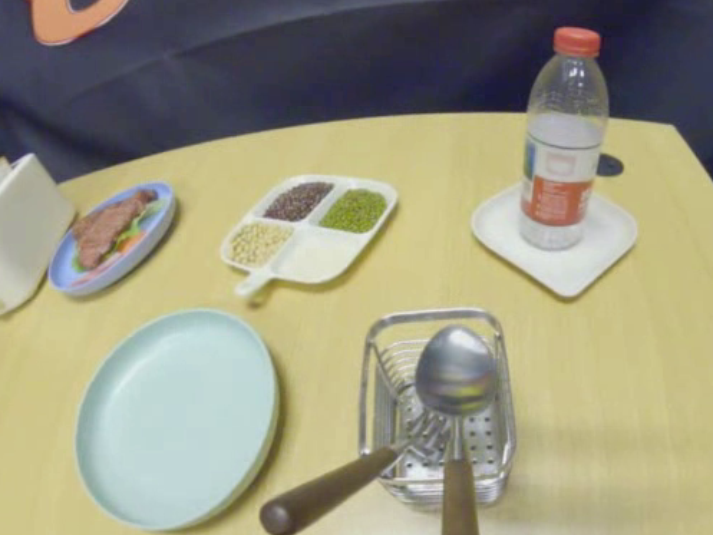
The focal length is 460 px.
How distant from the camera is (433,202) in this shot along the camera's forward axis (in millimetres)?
477

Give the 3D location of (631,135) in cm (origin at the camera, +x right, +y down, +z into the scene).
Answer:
(34.1, -22.2, 51.3)

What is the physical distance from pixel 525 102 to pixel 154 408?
0.711m

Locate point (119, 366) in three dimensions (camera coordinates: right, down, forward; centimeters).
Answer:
(-23.0, 8.9, 38.7)

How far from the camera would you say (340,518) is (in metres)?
0.258

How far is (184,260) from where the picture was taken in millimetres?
511

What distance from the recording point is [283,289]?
0.431m

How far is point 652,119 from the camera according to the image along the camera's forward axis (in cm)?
64.7

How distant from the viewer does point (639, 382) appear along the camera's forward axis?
0.275 metres

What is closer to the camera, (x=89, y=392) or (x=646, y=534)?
(x=646, y=534)

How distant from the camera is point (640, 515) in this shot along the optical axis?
0.204 metres

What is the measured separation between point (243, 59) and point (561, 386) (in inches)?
29.51

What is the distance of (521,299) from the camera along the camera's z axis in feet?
1.173

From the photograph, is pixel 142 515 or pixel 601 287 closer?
pixel 142 515

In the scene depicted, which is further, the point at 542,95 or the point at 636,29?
the point at 636,29

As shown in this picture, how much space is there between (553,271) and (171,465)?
36.0 centimetres

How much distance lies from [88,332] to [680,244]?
63.2cm
